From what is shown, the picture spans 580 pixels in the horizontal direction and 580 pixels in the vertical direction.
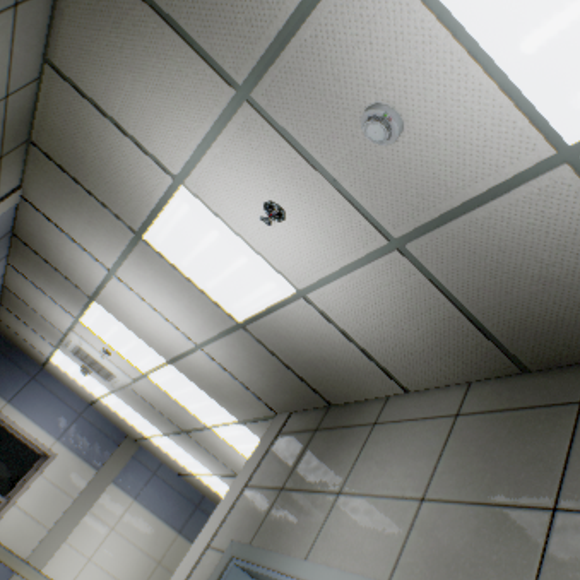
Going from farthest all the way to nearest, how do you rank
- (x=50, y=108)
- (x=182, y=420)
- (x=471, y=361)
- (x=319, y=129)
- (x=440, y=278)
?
1. (x=182, y=420)
2. (x=50, y=108)
3. (x=471, y=361)
4. (x=440, y=278)
5. (x=319, y=129)

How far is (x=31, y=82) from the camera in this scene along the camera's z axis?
3302 mm

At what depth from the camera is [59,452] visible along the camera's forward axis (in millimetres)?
10097

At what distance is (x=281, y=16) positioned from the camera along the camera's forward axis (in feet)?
6.49

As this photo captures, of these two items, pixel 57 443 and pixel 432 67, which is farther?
pixel 57 443

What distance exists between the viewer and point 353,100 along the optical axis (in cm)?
208

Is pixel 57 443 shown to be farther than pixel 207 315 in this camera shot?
Yes

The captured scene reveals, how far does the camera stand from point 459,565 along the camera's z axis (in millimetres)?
2379

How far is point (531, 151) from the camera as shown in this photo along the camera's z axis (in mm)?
1802

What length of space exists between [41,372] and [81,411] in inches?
37.1

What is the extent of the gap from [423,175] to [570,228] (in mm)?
611

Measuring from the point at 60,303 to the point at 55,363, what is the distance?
306 centimetres

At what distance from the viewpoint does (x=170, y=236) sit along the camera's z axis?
3.89 m

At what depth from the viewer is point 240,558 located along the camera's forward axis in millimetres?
3996

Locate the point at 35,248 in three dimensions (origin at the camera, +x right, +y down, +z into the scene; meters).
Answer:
(-2.43, -0.46, 5.71)

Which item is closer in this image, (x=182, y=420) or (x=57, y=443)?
(x=182, y=420)

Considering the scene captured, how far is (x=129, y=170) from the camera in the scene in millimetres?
3517

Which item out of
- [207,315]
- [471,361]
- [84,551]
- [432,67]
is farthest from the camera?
[84,551]

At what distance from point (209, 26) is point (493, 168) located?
4.31 feet

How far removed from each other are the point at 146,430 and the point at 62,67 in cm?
719

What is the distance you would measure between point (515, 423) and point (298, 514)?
173cm

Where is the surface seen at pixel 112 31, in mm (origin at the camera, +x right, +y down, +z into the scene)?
(-842, -1252, 2605)

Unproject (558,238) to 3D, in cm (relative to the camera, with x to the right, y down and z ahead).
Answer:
(106, -20, 202)
